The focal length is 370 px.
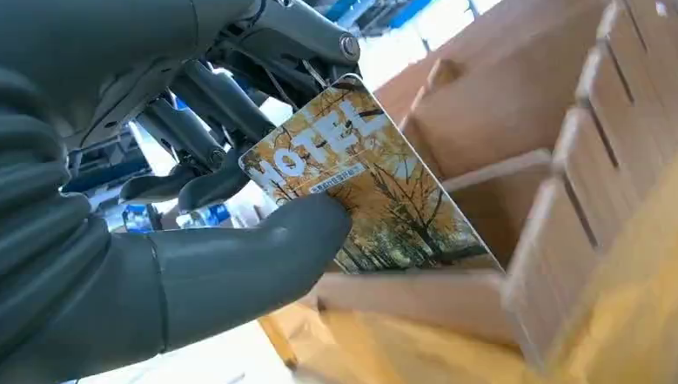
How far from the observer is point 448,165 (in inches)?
8.15

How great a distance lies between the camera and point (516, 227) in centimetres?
11.9

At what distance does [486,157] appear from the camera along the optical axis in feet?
0.625

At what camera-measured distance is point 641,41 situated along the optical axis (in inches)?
4.75

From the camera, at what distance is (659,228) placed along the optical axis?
0.100 metres

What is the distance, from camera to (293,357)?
8.99 inches
